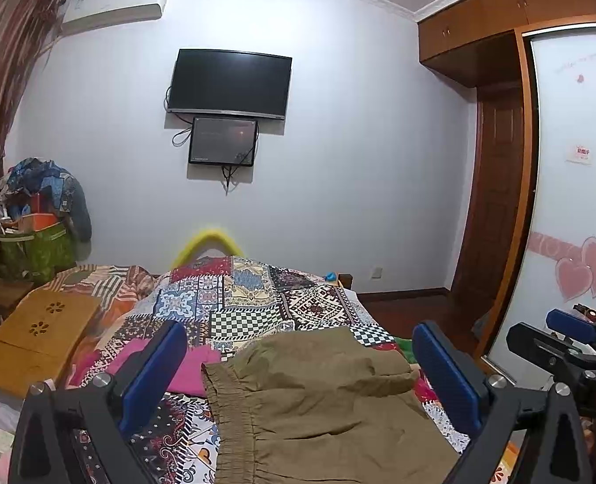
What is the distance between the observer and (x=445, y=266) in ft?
7.654

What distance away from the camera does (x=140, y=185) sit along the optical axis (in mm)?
1471

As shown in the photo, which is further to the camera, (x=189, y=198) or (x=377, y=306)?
(x=377, y=306)

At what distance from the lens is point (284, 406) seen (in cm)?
39.5

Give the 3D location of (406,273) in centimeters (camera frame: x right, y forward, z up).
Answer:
(93.7, 220.8, -26.7)

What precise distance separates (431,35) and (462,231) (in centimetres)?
176.8

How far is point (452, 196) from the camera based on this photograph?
2.135 metres

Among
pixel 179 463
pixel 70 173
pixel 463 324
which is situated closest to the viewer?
pixel 179 463

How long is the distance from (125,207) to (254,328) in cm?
132.1

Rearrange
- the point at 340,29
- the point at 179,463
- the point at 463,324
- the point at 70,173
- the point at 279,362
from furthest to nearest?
1. the point at 463,324
2. the point at 340,29
3. the point at 70,173
4. the point at 279,362
5. the point at 179,463

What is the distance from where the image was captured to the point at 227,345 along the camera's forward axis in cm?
64.5

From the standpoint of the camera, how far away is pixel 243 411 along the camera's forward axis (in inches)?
14.53

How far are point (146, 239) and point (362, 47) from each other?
2.036 m

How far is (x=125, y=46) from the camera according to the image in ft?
3.846

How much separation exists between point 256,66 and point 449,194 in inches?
73.94

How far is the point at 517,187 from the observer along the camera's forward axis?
156.7 centimetres

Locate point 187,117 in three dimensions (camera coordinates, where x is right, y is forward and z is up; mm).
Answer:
(-683, 1447, 771)

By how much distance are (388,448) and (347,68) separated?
203.0cm

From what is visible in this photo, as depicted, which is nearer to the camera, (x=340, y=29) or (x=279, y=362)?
(x=279, y=362)

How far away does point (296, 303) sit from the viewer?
0.790m

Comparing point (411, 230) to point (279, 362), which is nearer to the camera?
point (279, 362)

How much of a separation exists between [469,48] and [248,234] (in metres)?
2.059

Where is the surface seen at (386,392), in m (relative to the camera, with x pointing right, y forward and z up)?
(0.170, 0.439, -0.286)
